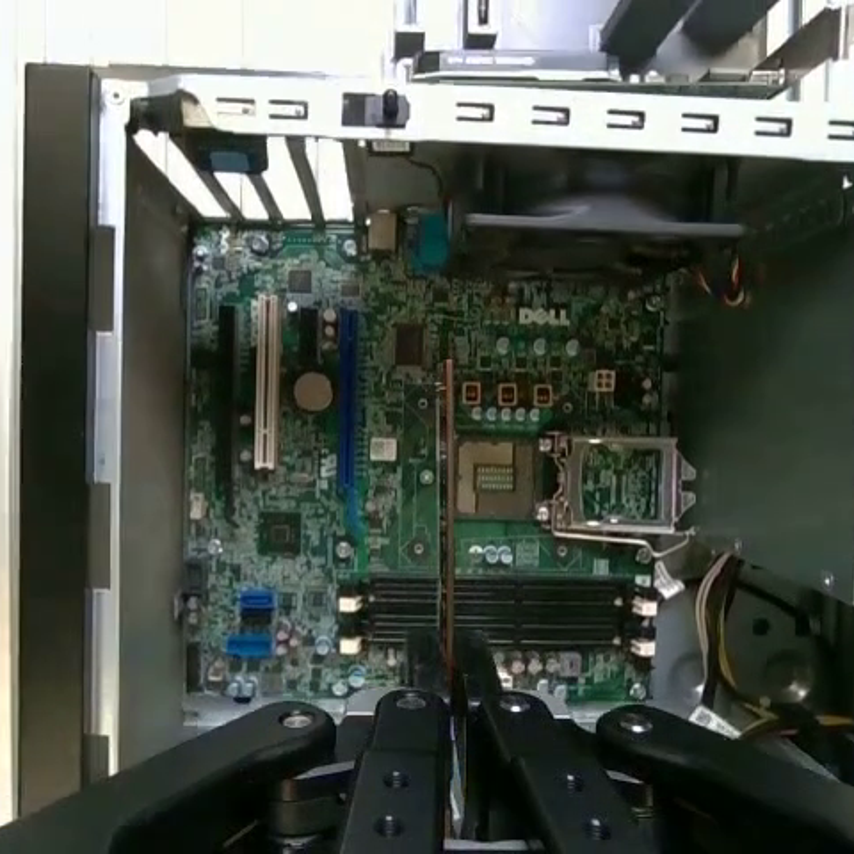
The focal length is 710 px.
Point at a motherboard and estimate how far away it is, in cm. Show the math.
Location: (367, 479)
Edge pixels: (187, 460), (673, 465)
Apparent span = sqrt((673 - 187)^2 + (465 - 460)^2) = 486 px
Actual span ≈ 24.5 cm
Depth = focal length * actual span / apparent span = 710 * 24.5 / 486 = 35.8 cm
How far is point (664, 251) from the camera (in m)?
0.256
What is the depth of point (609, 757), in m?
0.104
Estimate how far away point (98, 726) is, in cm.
21.3
